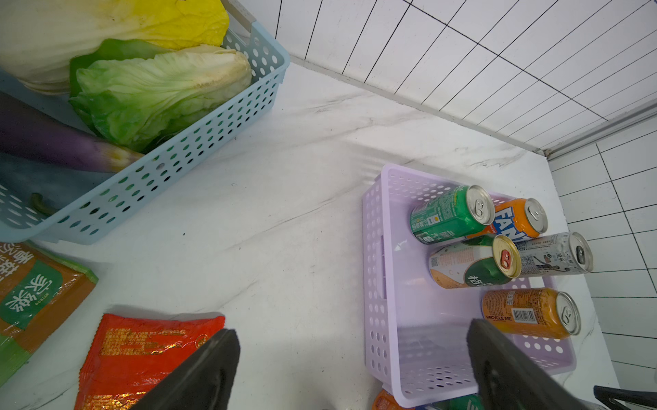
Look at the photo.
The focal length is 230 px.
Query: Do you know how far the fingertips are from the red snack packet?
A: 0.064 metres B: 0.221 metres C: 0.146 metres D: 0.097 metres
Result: B
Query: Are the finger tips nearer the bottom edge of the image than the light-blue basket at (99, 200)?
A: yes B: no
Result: A
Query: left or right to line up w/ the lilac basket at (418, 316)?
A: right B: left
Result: A
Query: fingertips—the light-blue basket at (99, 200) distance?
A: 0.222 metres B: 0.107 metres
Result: A
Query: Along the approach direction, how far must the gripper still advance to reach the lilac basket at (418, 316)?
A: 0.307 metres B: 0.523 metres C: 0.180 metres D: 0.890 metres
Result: C
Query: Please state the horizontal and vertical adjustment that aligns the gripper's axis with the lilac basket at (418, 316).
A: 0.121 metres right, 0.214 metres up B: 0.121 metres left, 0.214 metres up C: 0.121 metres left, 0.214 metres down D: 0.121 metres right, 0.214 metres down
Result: D
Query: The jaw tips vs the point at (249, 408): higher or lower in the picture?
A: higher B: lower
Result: A
